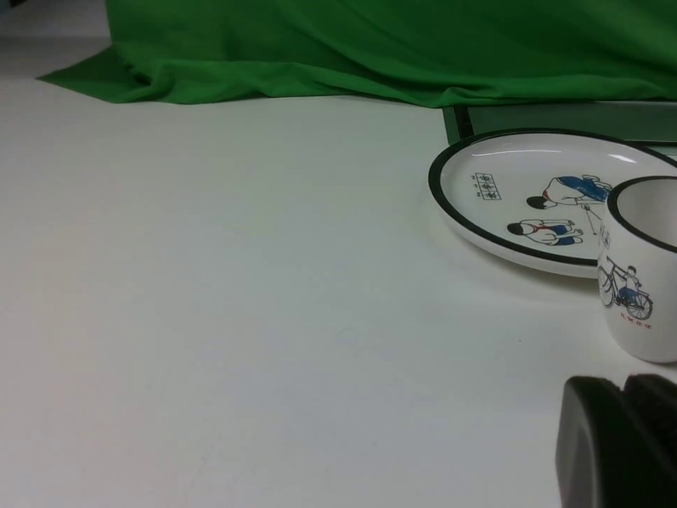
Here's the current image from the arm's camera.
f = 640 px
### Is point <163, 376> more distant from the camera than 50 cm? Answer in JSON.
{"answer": false}

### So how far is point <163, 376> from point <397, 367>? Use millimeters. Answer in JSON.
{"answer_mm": 115}

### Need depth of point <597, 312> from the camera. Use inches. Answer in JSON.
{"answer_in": 13.7}

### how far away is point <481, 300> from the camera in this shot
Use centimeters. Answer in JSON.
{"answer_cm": 36.1}

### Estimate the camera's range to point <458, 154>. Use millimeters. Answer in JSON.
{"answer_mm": 472}

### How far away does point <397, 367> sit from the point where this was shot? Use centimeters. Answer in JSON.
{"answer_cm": 31.8}

